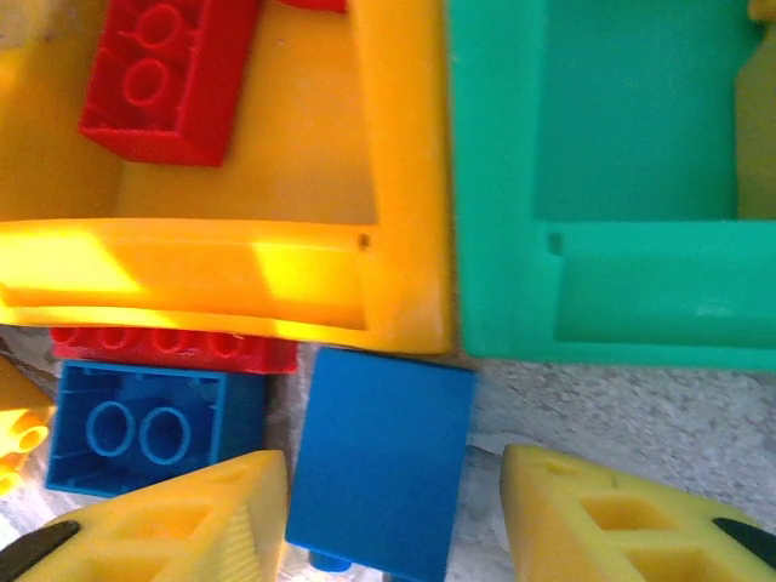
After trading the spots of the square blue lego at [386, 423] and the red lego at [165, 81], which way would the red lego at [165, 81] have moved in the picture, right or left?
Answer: right
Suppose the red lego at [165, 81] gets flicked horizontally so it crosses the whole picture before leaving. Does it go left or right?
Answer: right
